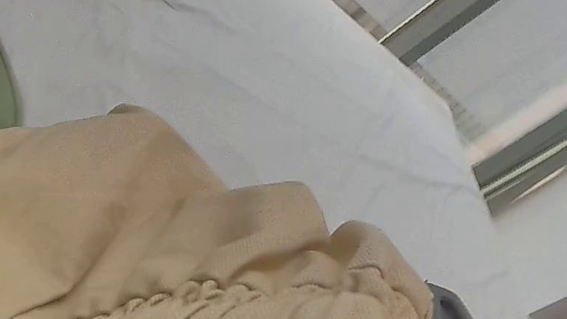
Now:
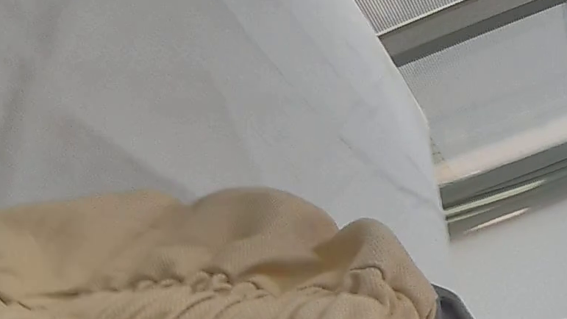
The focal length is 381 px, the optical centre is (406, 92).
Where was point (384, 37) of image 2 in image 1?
[393, 38]
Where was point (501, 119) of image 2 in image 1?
[523, 85]
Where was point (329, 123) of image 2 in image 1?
[349, 147]
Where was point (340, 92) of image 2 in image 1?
[354, 113]
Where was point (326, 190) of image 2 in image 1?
[358, 208]
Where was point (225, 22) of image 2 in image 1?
[234, 94]
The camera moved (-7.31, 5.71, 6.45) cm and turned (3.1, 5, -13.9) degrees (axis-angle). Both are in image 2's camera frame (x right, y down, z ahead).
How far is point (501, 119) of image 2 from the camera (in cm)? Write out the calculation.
Match in image 1: (523, 85)
Lens distortion: small
Corrected for the turn = (523, 85) rotated by (-3.1, -5, 13.9) degrees = (484, 129)
Shift in x = 484 − 501 = -17 px
Pixels from centre = 484 − 406 = 78 px
Depth = (focal length × move right − pixels from centre × move ahead) ÷ shift = (381 × (-7.31) − 78 × 6.45) ÷ (-17) = (-2785.11 − 503.1) ÷ (-17) = -3288.21 ÷ (-17) = 193.4 cm
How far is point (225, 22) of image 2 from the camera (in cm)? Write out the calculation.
Match in image 1: (234, 94)
Lens distortion: too large to triangulate
Depth by eye ≈ 49.0 cm
